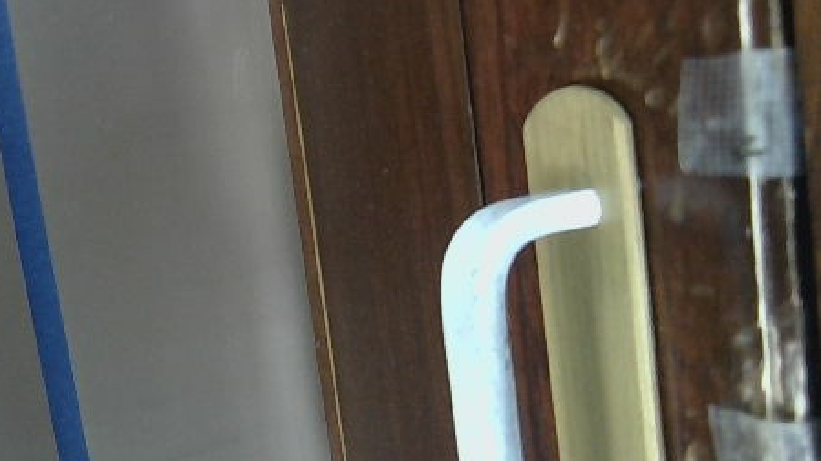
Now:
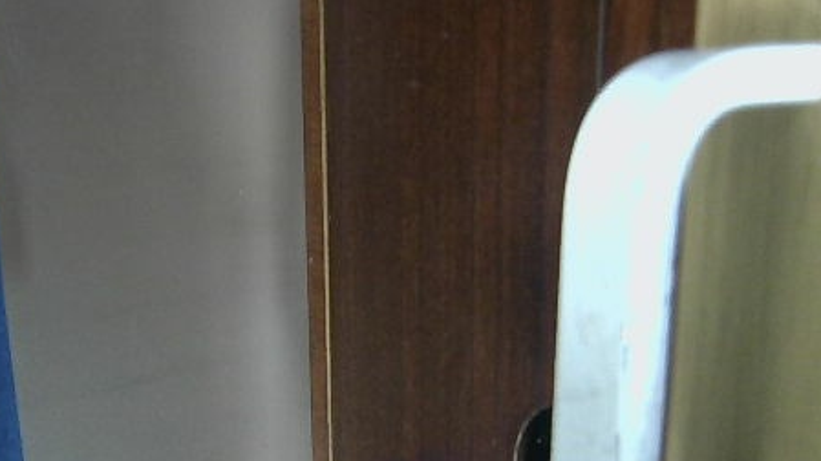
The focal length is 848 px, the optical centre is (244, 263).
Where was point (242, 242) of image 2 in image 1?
[260, 335]
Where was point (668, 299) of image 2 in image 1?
[504, 362]
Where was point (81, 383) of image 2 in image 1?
[142, 459]
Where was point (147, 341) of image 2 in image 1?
[191, 421]
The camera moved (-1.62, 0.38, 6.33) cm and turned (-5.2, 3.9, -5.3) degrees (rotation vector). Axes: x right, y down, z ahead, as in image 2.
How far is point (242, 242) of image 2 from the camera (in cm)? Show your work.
Same point in image 1: (260, 335)
Lens distortion: small
Without the rotation = (260, 335) rotated by (5.2, -3.9, 5.3) degrees = (199, 256)
Shift in x = 199 − 242 = -43 px
Pixels from centre = 199 − 244 = -45 px
Depth = (focal length × move right − pixels from centre × move ahead) ÷ shift = (848 × (-1.62) − (-45) × 6.33) ÷ (-43) = (-1373.76 − (-284.85)) ÷ (-43) = -1088.91 ÷ (-43) = 25.3 cm
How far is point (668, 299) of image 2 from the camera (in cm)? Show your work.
Same point in image 1: (504, 362)
Lens distortion: small
Without the rotation = (504, 362) rotated by (5.2, -3.9, 5.3) degrees = (434, 304)
Shift in x = 434 − 668 = -234 px
Pixels from centre = 434 − 244 = 190 px
Depth = (focal length × move right − pixels from centre × move ahead) ÷ shift = (848 × (-1.62) − 190 × 6.33) ÷ (-234) = (-1373.76 − 1202.7) ÷ (-234) = -2576.46 ÷ (-234) = 11.0 cm
